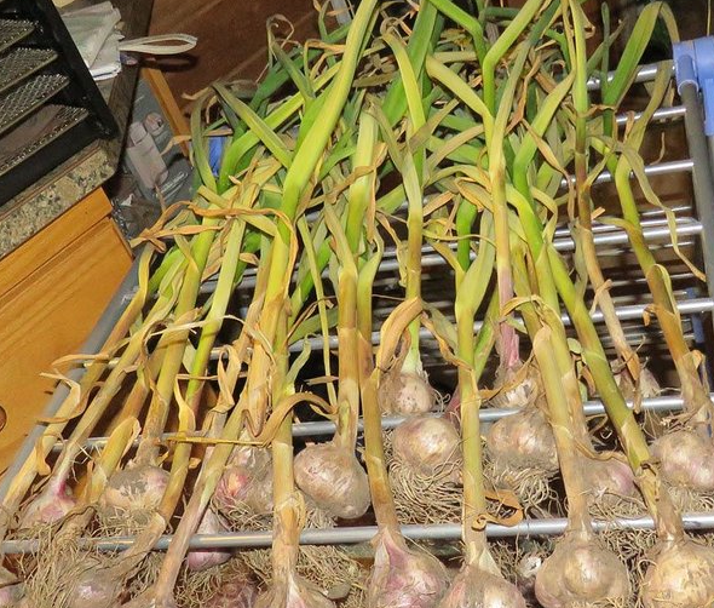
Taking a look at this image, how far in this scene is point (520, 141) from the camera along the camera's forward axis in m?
0.78

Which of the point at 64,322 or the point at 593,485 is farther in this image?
the point at 64,322

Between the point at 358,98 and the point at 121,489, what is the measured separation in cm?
40

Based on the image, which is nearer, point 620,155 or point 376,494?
point 376,494

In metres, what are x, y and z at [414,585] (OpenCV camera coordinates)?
(0.03, 0.17, 0.52)

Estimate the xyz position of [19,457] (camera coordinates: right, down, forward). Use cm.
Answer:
(-26, 12, 66)

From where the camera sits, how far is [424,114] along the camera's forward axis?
76cm

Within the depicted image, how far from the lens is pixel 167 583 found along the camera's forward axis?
21.4 inches

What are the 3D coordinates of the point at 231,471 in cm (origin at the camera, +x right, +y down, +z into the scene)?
(-9, 12, 61)

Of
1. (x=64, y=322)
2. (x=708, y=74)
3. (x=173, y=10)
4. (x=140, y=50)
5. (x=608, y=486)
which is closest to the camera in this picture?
(x=608, y=486)

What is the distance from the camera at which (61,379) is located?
2.25 ft

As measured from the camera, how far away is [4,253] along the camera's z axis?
0.88 meters

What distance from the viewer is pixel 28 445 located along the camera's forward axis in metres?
0.67

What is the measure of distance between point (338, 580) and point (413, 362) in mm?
185

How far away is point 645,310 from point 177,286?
15.2 inches

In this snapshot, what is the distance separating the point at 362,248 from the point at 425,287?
14.6 inches

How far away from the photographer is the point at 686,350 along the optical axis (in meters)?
0.60

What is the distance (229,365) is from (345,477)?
0.14 m

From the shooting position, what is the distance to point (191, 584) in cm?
64

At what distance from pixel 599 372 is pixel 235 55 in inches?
48.0

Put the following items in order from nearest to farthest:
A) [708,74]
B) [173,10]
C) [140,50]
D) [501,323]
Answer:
[501,323], [708,74], [140,50], [173,10]

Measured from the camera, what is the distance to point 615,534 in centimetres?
52
